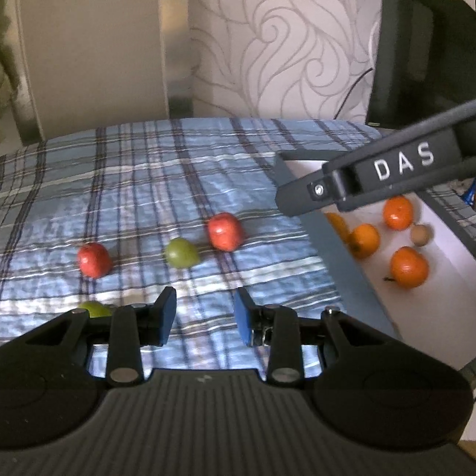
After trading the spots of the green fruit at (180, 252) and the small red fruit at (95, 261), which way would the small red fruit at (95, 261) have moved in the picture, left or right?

right

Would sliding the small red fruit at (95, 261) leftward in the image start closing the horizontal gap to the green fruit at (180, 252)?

no

